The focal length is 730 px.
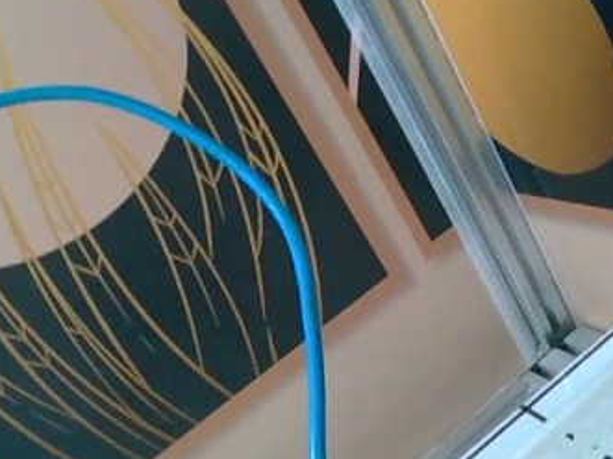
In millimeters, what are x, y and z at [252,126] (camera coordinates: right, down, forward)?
(-37, -70, 511)

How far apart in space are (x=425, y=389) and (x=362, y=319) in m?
0.088

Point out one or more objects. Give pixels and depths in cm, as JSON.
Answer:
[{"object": "aluminium post", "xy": [421, 86], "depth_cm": 52.5}]

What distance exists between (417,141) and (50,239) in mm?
272

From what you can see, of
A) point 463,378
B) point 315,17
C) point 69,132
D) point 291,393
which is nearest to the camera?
point 69,132

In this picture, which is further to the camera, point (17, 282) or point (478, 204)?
point (478, 204)

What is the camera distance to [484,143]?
544 millimetres

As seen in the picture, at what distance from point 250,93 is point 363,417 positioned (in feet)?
0.873

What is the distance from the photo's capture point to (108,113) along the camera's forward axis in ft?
1.560

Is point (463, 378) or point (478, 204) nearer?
point (478, 204)

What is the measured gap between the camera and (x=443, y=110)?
0.532m

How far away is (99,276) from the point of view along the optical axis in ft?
1.602

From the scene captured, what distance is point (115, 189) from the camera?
48.4 centimetres

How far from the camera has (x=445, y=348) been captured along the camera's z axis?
0.598 m

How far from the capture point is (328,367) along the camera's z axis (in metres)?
0.561

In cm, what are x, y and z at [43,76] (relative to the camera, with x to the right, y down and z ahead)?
(-16.2, -9.4, 45.8)

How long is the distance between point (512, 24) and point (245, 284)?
0.810 feet

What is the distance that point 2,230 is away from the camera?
1.514ft
